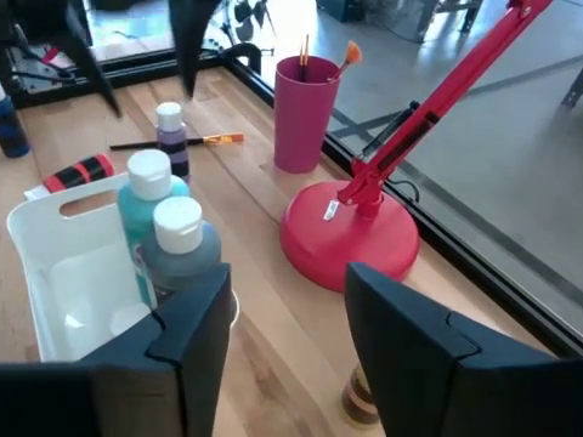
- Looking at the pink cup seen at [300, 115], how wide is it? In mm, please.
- 64 mm.
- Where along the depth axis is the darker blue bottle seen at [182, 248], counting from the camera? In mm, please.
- 226 mm.
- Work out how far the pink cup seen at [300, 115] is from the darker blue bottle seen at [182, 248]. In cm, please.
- 28.4 cm.
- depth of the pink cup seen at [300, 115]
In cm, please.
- 45.9 cm.
